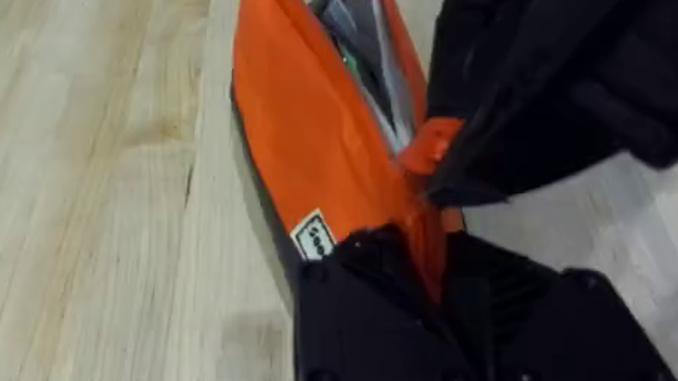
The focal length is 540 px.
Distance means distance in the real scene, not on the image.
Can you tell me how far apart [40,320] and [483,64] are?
0.800ft

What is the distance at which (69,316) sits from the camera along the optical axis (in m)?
0.265

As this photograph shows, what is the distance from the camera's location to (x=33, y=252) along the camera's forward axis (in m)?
0.286

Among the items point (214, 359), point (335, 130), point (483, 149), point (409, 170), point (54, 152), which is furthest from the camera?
point (54, 152)

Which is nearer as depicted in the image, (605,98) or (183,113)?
(605,98)

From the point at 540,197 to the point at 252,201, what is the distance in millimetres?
156

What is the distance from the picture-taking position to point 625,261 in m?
0.280

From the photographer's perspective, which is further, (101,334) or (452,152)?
(101,334)

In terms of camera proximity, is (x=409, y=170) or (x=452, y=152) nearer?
(x=452, y=152)

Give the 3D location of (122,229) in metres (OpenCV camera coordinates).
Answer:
(-0.121, 0.022, 0.293)

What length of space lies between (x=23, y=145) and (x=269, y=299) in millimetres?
197

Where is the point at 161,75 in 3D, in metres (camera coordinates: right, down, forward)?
(-0.122, -0.079, 0.362)

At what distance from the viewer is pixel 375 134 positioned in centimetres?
19.7

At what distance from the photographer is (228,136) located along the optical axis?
33.0 centimetres

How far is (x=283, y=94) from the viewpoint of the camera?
22.1 centimetres

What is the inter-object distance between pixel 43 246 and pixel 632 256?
30.8 cm

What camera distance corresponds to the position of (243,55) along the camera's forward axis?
24.1cm

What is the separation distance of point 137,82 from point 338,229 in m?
0.222

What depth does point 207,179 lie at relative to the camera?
0.312 m

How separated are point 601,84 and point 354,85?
111 millimetres

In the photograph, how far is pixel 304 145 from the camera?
0.707 feet

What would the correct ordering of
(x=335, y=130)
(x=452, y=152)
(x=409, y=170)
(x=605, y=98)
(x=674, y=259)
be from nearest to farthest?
(x=605, y=98) < (x=452, y=152) < (x=409, y=170) < (x=335, y=130) < (x=674, y=259)

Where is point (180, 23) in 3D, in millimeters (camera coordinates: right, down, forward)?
(-117, -123, 392)
